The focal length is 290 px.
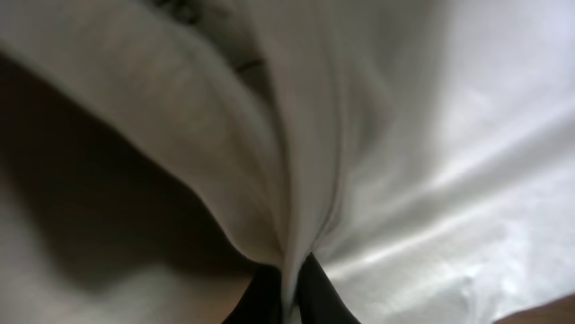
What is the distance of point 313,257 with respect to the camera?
0.09 meters

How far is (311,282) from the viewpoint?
7.0cm

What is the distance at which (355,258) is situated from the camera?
4.34 inches

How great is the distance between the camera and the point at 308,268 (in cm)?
7.7

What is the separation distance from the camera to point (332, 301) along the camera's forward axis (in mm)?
61
